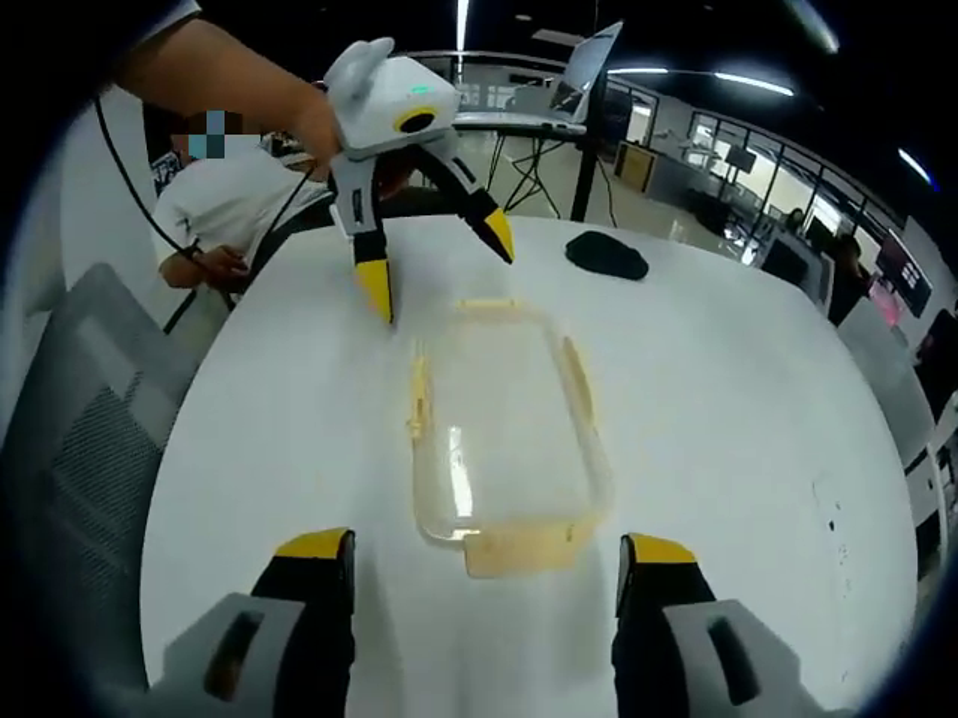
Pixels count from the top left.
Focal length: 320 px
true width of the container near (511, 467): 117 mm.
